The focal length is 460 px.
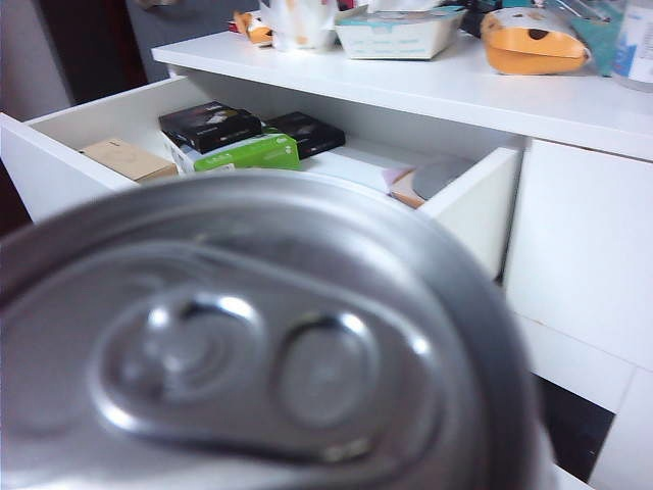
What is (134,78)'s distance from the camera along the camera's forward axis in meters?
1.90

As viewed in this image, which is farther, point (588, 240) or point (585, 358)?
point (585, 358)

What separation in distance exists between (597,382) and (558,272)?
0.412 ft

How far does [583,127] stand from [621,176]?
4.8cm

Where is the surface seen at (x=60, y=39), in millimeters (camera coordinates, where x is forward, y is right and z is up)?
(1637, -957, 719)

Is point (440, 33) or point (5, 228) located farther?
point (5, 228)

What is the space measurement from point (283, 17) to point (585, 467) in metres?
0.66

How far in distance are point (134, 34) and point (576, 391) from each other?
4.790 ft

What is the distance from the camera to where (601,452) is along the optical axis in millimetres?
501

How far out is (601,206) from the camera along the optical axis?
382 mm

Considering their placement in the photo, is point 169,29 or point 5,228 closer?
point 169,29

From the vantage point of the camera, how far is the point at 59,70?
167.4 centimetres

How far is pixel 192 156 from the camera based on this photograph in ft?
1.96

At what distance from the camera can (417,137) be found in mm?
628

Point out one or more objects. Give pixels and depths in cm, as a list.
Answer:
- green box (249,152): 58.3 cm
- tan box (127,158): 60.8 cm

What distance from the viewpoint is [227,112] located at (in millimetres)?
664

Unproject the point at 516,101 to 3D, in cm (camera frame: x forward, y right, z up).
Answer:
(41.5, 16.4, 12.6)

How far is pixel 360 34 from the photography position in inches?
21.86
